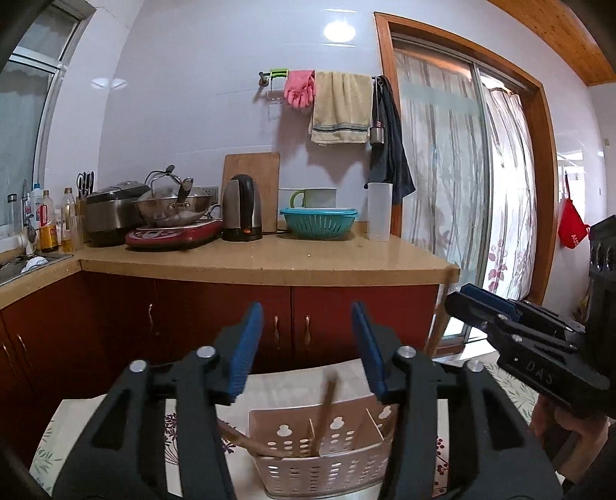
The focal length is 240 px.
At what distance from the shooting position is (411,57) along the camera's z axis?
1056mm

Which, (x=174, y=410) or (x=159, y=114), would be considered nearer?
(x=174, y=410)

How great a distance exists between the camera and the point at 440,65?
1.05 m

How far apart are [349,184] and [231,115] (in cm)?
64.4

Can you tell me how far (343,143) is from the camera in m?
0.98

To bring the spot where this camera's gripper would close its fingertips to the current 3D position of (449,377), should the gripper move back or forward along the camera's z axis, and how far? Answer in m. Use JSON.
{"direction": "back", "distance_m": 0.066}

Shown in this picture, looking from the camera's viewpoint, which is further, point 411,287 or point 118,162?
point 118,162

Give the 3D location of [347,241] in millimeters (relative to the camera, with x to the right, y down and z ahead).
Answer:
(136, -23, 796)

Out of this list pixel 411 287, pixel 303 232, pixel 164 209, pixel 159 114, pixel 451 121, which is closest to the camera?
pixel 411 287

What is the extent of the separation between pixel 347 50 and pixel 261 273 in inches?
45.36

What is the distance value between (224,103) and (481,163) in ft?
4.95

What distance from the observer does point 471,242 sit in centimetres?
123.0

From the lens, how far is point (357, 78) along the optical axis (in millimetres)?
835

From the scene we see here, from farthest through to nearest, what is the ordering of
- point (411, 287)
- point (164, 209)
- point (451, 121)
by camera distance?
point (451, 121) > point (164, 209) > point (411, 287)

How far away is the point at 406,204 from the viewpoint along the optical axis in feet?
4.01

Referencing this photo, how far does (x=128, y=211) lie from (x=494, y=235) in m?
2.00

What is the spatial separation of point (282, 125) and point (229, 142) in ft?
0.84

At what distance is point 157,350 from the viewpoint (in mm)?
564

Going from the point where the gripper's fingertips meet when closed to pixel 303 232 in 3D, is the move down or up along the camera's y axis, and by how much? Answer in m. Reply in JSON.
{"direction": "up", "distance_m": 0.091}

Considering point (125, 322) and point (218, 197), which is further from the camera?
point (218, 197)

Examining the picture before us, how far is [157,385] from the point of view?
0.191ft

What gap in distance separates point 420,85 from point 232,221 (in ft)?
4.48

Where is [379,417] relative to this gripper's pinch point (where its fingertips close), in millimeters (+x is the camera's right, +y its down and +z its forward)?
(83, 160, 84)

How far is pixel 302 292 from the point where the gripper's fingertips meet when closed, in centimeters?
39.5

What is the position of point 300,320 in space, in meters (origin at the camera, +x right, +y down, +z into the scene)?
(-0.017, 0.169, 0.536)

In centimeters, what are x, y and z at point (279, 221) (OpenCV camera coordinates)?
(-12.0, -11.6, 100.5)

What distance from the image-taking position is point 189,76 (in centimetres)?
89.5
